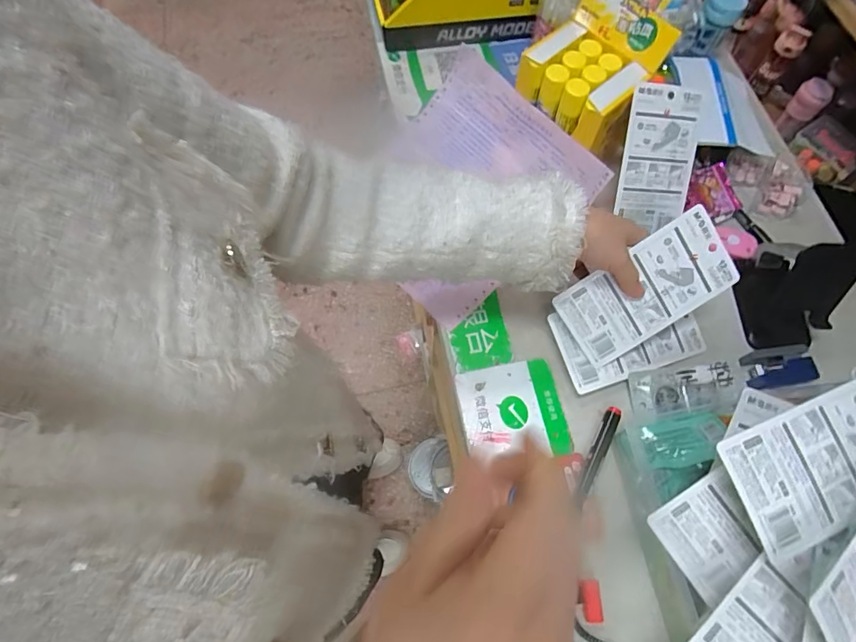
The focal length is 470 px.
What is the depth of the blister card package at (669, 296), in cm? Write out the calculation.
Opposite edges: (570, 335), (721, 239)
Physical size ≈ 17.1 cm
Apparent size = √((721 − 570)² + (335 − 239)²) = 179 px
Depth = focal length × physical size ÷ apparent size = 470 × 17.1 ÷ 179 = 44.9 cm
